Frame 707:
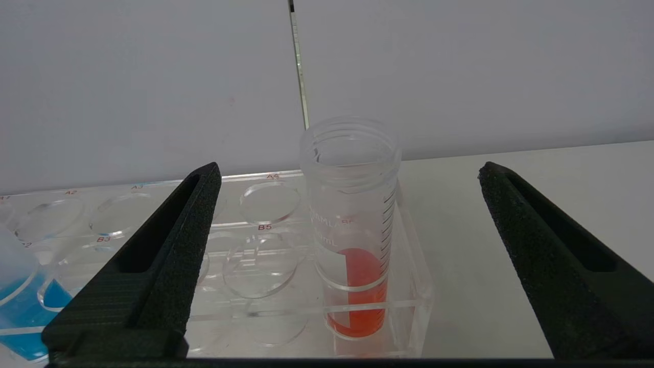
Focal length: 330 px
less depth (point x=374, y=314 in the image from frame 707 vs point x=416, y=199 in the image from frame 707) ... point x=374, y=314 in the image from frame 707
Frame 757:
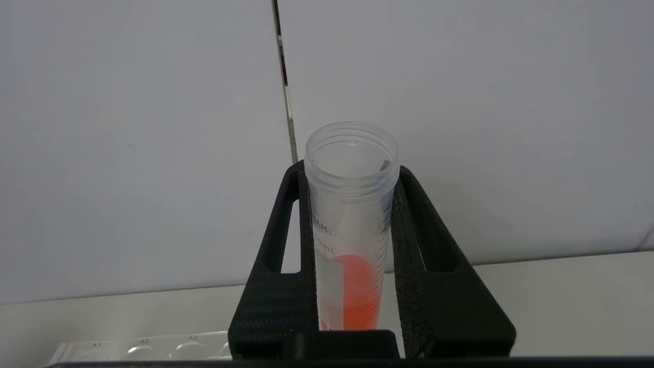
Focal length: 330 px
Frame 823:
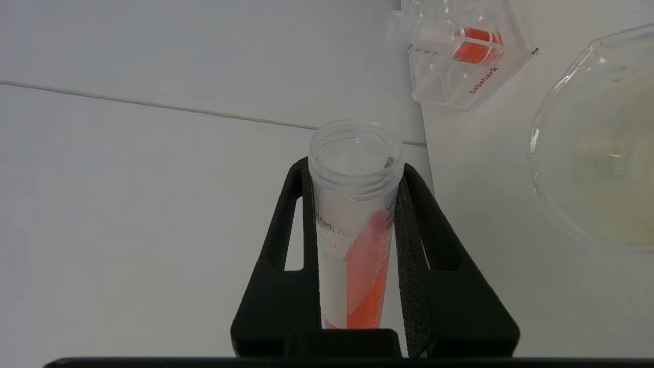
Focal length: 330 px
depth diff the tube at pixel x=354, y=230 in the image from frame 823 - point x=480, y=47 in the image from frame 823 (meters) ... -0.167
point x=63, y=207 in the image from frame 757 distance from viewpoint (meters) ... 0.314
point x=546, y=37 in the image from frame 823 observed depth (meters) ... 0.294
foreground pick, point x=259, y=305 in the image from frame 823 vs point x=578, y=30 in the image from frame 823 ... point x=259, y=305 in the image from frame 823
